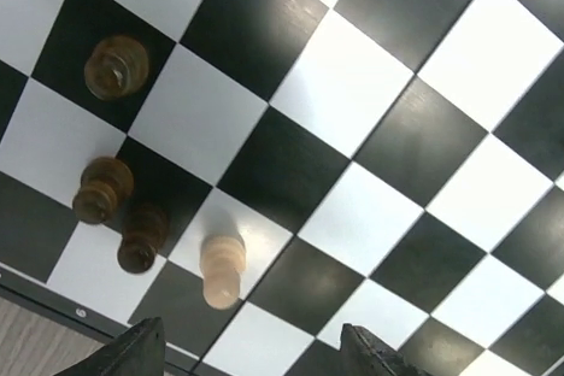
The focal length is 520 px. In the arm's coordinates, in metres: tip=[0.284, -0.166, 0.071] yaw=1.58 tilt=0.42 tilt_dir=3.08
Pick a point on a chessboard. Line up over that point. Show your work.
Chessboard: pixel (363, 127)
Where the gripper would land: (245, 272)
Error right in the picture ≈ 0.037 m
Error up in the picture ≈ 0.050 m
Picture right, in the arm's axes = (cos(yaw), sin(yaw)) = (cos(1.58), sin(1.58)) = (-0.009, 1.000)
Picture up, in the arm's axes = (-sin(yaw), cos(yaw)) = (-1.000, -0.009)
Move = error right · picture right + error up · picture up = 0.037 · (-0.009, 1.000) + 0.050 · (-1.000, -0.009) = (-0.050, 0.037) m
New position = tip + move = (0.284, -0.166) + (-0.050, 0.037) = (0.234, -0.129) m
Length of the move = √((-0.050)² + 0.037²) = 0.062 m
Lined up before the move (within 0.02 m)? 0.062 ≥ 0.02, so no
